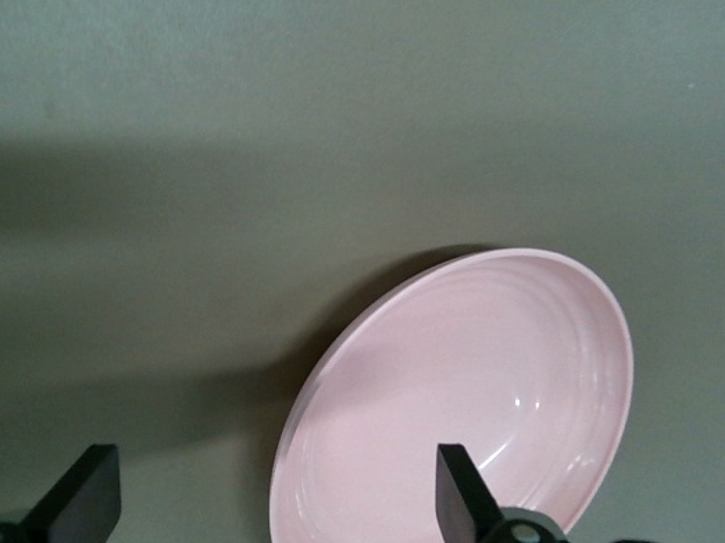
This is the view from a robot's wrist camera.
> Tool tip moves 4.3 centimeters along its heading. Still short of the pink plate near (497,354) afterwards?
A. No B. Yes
B. Yes
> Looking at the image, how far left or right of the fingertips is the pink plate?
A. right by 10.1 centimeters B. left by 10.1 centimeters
A. right by 10.1 centimeters
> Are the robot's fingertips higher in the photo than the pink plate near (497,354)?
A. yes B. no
B. no
